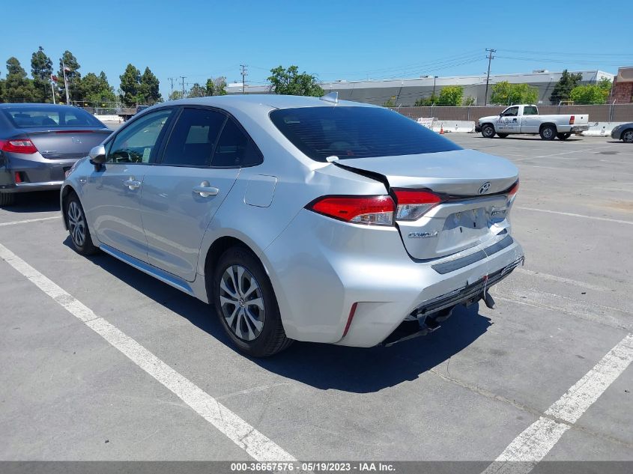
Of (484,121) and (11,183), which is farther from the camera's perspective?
(484,121)

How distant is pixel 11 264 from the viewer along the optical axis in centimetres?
560

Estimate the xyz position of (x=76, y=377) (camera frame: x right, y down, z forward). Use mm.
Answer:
(-1519, 892, 3316)

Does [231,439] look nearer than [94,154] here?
Yes

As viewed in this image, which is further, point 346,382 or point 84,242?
point 84,242

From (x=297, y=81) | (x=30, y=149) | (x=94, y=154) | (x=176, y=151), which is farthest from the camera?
(x=297, y=81)

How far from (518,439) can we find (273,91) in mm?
71623

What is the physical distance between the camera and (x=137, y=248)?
14.9 ft

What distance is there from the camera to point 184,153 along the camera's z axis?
4.02 metres

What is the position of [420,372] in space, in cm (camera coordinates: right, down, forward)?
(68, 89, 342)

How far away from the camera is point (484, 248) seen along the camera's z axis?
3.36 m

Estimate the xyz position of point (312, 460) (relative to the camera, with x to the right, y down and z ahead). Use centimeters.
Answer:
(-2, 110, 257)

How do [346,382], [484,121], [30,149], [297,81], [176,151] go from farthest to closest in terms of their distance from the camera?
[297,81], [484,121], [30,149], [176,151], [346,382]

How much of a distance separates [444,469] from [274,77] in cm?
6728

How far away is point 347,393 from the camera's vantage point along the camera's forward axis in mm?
3176

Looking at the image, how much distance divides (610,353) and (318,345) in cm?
205

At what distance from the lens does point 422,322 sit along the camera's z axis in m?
3.01

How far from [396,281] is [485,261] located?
0.78 m

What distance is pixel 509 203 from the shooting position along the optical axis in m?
3.67

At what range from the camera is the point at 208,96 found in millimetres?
4312

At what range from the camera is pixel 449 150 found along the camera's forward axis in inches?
148

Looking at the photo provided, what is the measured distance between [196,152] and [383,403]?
2.23 metres

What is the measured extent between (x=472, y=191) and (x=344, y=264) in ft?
3.06
